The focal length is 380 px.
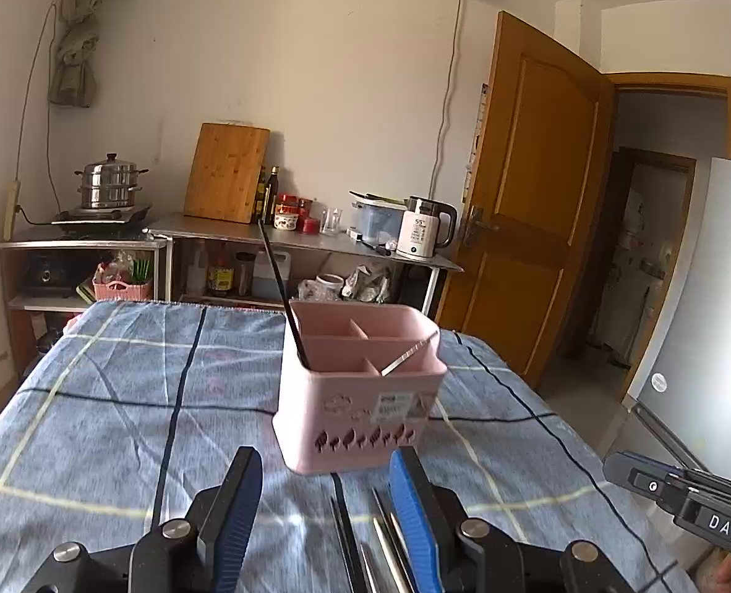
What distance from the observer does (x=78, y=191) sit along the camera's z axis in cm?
135.4

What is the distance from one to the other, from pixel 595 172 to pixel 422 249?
43.55 inches

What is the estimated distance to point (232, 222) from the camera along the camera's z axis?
155.5 cm

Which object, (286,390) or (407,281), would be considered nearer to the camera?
(286,390)

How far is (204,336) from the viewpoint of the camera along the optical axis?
0.542 metres

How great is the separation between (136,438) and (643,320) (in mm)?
4336

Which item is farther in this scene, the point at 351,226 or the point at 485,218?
the point at 351,226

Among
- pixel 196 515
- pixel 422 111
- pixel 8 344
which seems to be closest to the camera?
pixel 196 515

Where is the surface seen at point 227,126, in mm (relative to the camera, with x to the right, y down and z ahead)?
(-578, -773, 1489)

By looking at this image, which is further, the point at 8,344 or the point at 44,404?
the point at 8,344

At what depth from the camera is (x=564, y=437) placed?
1.553 feet

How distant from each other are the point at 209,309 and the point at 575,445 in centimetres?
63.3

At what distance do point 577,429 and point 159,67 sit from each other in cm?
291.1

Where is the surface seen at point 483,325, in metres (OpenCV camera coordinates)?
(0.569, 0.125, 1.764)

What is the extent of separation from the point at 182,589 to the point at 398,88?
1941 millimetres

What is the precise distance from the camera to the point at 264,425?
38.1 cm

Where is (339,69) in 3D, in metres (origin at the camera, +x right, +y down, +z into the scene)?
(-0.094, -1.080, 1.560)

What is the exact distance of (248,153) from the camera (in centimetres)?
152.9

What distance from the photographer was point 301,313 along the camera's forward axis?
1.228 ft

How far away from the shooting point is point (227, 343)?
1.770 ft

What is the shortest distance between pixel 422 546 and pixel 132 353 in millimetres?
507

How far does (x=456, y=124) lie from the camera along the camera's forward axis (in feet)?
5.822

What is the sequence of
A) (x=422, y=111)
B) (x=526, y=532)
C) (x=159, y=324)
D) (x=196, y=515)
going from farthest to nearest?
(x=422, y=111)
(x=159, y=324)
(x=526, y=532)
(x=196, y=515)
